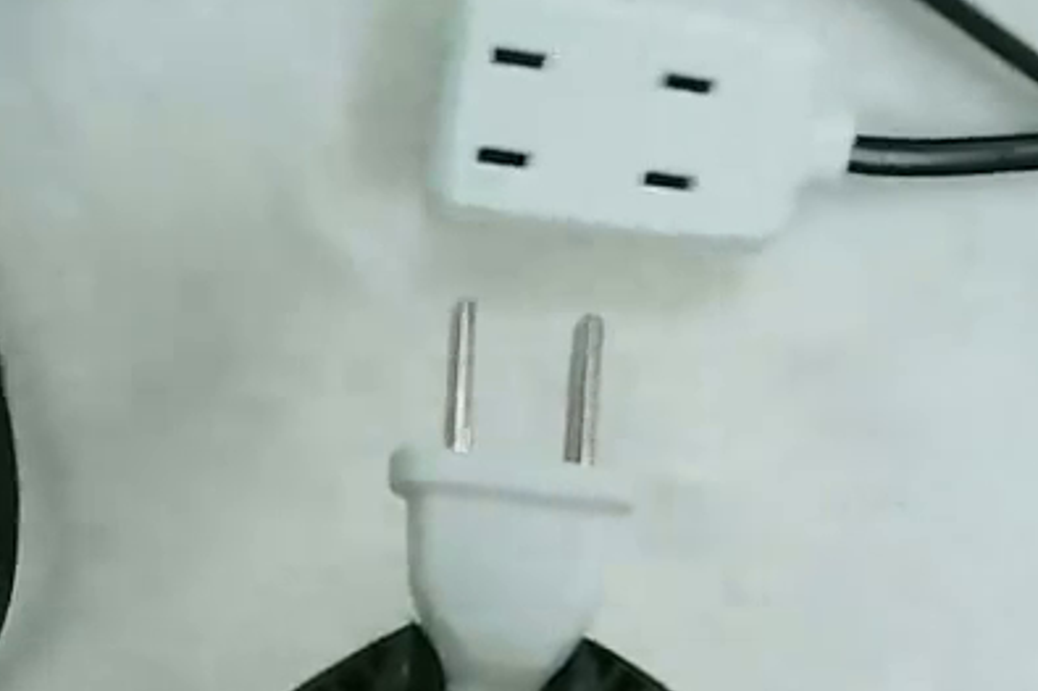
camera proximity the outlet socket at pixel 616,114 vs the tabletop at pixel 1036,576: the outlet socket
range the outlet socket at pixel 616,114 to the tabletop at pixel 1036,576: 11 centimeters
